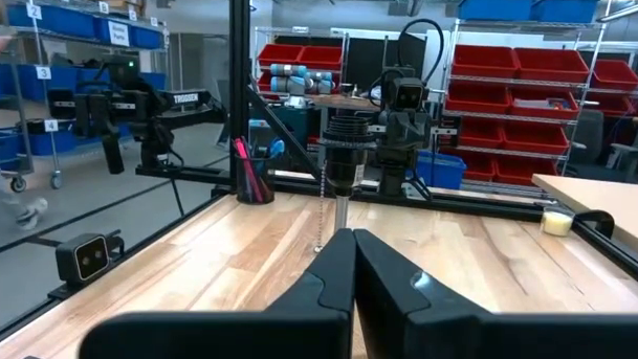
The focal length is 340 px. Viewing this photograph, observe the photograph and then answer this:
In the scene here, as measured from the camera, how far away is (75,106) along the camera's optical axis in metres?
0.65

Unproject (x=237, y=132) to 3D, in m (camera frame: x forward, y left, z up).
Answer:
(0.735, 0.177, 0.102)

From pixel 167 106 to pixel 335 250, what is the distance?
0.78 meters

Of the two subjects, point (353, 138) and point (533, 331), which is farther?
point (353, 138)

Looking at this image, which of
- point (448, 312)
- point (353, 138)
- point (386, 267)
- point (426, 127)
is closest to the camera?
point (448, 312)

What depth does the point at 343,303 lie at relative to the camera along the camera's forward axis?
0.197 ft

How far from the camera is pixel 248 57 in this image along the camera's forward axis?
0.71m

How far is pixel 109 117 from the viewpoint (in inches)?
26.44

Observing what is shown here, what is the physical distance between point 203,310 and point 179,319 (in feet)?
1.25

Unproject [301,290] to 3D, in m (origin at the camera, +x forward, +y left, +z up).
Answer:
(0.065, 0.003, -0.021)

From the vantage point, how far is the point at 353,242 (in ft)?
0.30

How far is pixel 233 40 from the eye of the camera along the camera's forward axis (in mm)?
687

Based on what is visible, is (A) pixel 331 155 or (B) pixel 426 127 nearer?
(A) pixel 331 155

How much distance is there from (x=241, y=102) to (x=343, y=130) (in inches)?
18.35

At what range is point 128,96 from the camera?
2.279ft

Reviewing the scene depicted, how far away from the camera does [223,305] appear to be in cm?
38.4

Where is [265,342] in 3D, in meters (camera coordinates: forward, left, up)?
(0.034, 0.005, -0.017)

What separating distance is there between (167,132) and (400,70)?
0.53 m

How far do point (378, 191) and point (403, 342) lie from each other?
69.4 centimetres

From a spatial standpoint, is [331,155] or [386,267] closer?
[386,267]

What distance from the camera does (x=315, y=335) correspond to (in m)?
0.03

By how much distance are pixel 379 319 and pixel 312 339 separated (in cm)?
4.6

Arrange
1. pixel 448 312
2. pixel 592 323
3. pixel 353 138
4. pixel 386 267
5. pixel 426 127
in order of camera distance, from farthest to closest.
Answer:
pixel 426 127 > pixel 353 138 > pixel 386 267 > pixel 448 312 > pixel 592 323
